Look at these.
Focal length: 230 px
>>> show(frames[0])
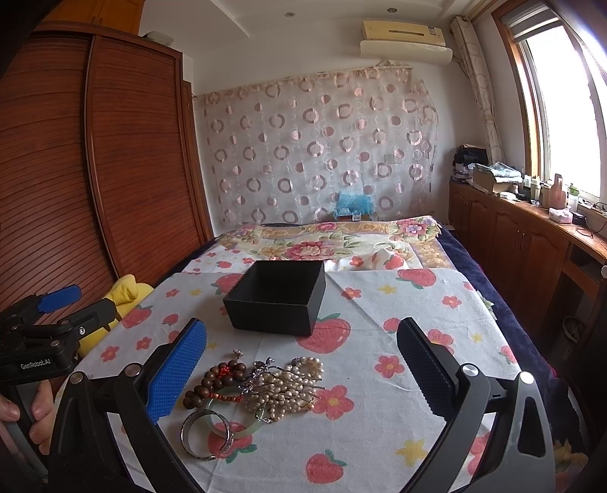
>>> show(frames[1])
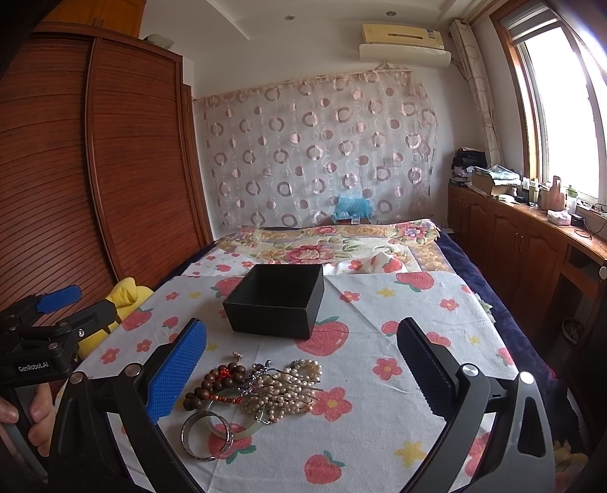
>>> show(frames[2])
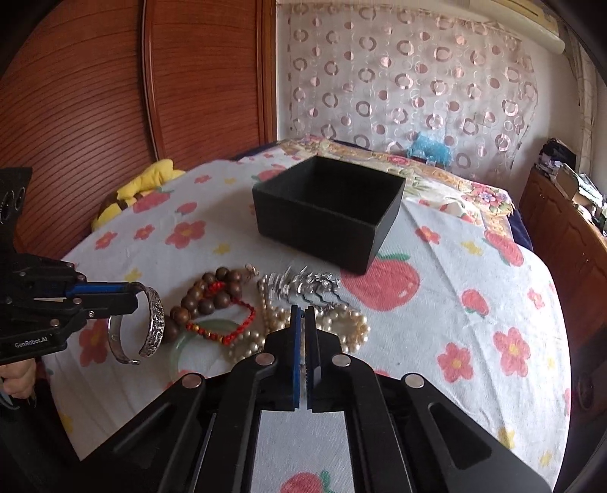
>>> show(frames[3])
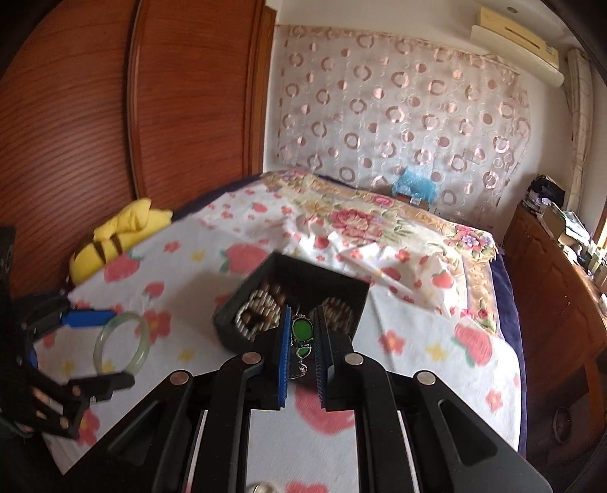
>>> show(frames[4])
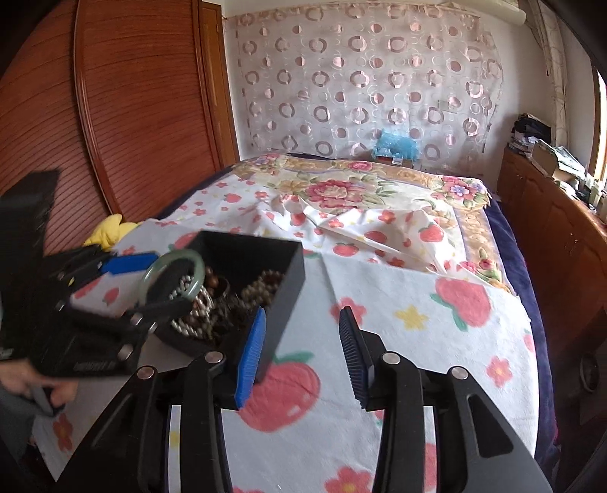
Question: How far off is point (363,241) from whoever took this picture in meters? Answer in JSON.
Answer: {"answer_m": 0.71}

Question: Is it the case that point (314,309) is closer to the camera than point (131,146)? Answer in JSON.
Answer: {"answer": true}

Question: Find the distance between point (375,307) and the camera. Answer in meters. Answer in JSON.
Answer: {"answer_m": 0.23}

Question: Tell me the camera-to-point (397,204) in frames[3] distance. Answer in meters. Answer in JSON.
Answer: {"answer_m": 1.27}

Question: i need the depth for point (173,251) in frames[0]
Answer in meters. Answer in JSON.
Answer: {"answer_m": 1.17}

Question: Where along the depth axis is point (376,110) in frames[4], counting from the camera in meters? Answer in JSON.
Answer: {"answer_m": 1.55}

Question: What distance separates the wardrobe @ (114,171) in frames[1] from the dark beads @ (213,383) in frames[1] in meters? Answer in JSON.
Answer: {"answer_m": 1.02}

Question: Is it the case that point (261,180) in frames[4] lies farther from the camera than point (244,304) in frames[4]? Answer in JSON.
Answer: {"answer": true}

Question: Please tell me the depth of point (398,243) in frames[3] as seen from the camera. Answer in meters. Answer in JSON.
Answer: {"answer_m": 0.98}

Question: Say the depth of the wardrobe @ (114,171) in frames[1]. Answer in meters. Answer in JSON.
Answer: {"answer_m": 0.73}

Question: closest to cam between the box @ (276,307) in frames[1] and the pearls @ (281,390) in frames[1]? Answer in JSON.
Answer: {"answer": "pearls"}

